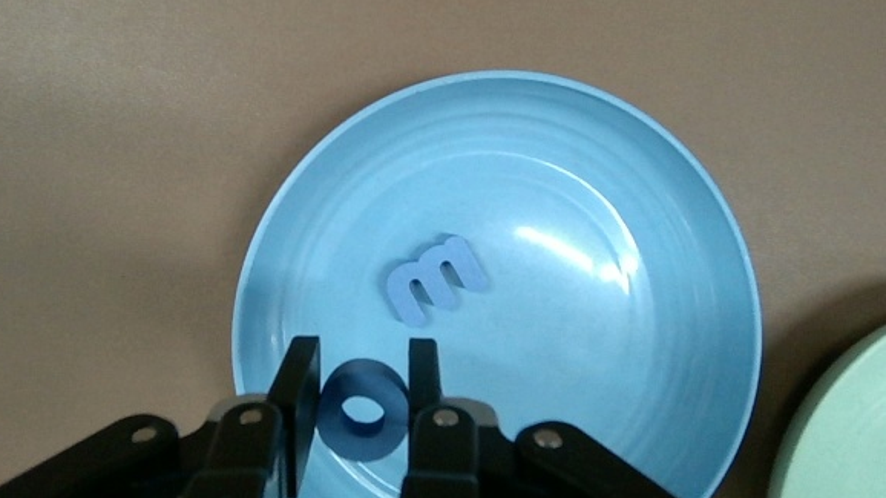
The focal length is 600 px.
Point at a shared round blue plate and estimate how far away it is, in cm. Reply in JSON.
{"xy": [604, 316], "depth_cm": 23.8}
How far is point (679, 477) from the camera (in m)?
0.223
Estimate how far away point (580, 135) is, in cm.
23.2
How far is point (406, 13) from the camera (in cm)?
24.3
